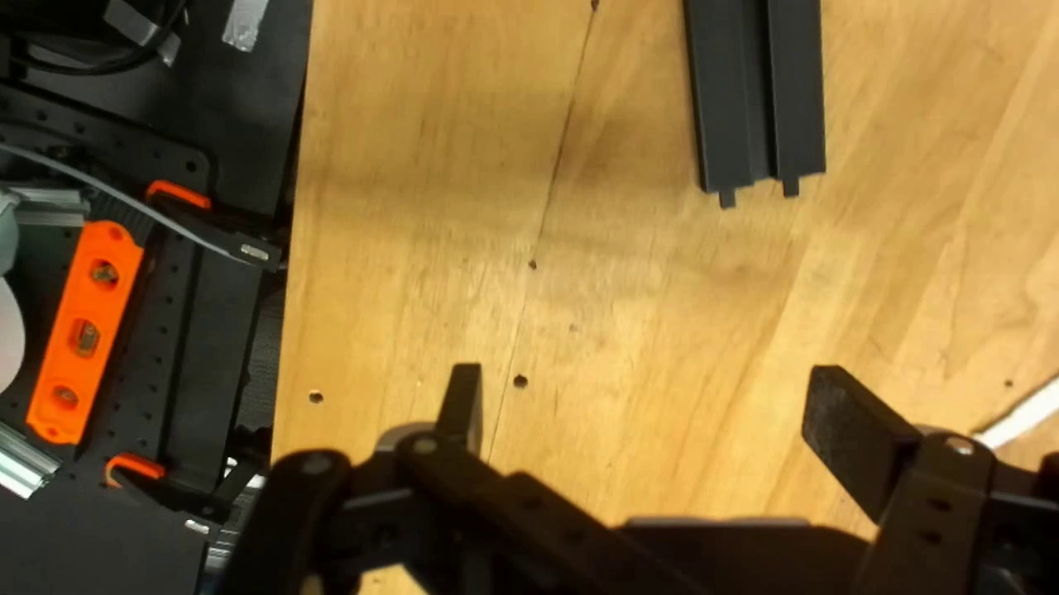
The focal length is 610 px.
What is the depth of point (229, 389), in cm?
48.1
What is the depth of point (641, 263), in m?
0.36
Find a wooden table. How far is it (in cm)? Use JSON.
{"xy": [414, 206], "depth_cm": 35.1}
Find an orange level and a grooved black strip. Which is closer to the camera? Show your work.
Orange level: at (92, 297), depth ≈ 42.7 cm
Grooved black strip: at (721, 108), depth ≈ 31.9 cm
Depths: 31.9 < 42.7
Answer: grooved black strip
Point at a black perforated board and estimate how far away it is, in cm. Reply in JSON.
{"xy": [148, 346], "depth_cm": 46.3}
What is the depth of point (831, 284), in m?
0.36
